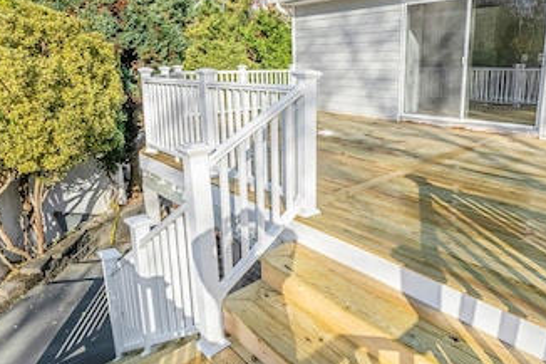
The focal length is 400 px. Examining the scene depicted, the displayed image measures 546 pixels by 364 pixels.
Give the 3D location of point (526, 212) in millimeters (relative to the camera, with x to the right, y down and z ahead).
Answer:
(1761, 211, 2479)

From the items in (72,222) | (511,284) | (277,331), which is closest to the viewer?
(511,284)

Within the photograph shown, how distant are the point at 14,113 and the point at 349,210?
3912mm

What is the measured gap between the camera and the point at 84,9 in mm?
7311

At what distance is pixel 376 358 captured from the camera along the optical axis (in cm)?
189

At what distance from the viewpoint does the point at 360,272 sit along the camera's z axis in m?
2.29

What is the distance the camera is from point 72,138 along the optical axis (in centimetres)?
529

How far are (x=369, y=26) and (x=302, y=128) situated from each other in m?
4.21

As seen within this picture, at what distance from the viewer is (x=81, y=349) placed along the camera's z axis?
461 cm

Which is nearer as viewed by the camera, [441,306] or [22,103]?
[441,306]

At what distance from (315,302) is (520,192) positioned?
6.17 feet

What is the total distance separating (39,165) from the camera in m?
5.27

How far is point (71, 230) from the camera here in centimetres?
733

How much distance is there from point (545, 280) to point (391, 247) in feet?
2.61

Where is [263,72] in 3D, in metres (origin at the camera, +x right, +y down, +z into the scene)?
(-0.10, -2.02, 7.17)

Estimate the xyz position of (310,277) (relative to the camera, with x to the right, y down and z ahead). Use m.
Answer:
(0.25, 0.53, 2.36)

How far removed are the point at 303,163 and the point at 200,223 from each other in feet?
2.52

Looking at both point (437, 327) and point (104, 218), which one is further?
point (104, 218)

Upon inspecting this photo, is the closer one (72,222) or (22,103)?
(22,103)

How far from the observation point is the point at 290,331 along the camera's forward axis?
87.5 inches

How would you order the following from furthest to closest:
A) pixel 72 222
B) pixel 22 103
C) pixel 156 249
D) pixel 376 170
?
1. pixel 72 222
2. pixel 22 103
3. pixel 376 170
4. pixel 156 249

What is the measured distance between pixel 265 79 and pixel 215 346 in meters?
5.71

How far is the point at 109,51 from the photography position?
238 inches
